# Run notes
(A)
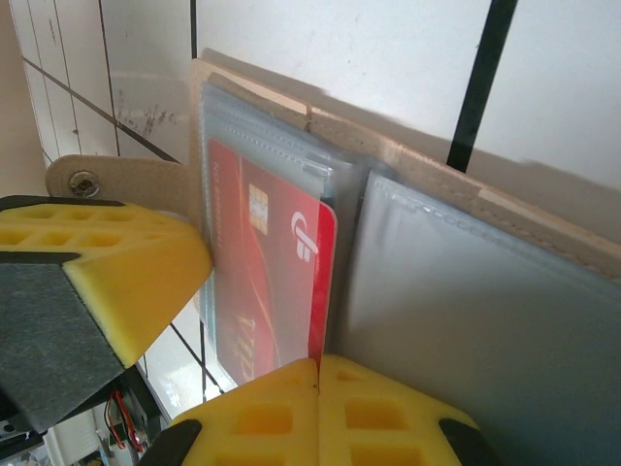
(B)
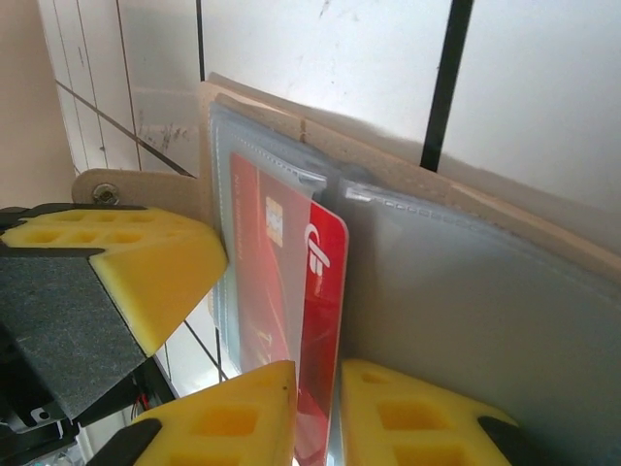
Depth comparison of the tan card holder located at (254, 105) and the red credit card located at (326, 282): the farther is the tan card holder.
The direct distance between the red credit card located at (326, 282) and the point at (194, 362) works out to 7 in.
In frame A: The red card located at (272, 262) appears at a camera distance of 4 in.
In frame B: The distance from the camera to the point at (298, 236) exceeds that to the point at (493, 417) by 1 in.
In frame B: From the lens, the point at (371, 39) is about 3 in away.
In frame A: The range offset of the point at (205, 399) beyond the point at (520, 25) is 6 in.
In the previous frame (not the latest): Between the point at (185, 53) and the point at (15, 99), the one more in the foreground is the point at (185, 53).
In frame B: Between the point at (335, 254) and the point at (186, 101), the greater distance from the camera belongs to the point at (186, 101).
